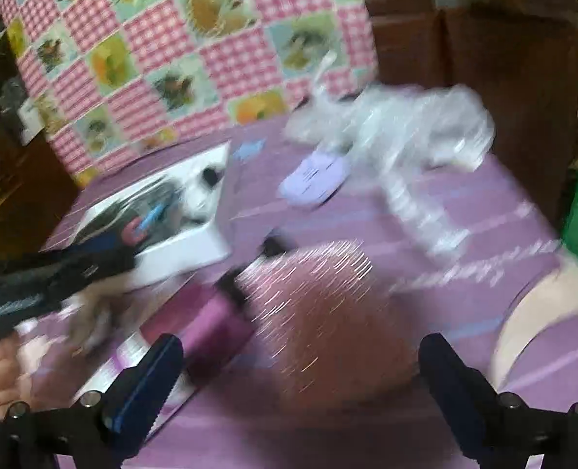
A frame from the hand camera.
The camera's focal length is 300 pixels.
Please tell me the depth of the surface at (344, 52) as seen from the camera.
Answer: The surface at (344, 52) sits about 456 mm away.
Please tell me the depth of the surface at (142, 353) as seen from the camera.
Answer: The surface at (142, 353) sits about 149 mm away.
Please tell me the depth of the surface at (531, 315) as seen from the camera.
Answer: The surface at (531, 315) sits about 140 mm away.
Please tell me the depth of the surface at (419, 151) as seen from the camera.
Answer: The surface at (419, 151) sits about 192 mm away.
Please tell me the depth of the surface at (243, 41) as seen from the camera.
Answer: The surface at (243, 41) sits about 445 mm away.
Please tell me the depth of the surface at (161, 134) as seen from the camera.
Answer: The surface at (161, 134) sits about 587 mm away.
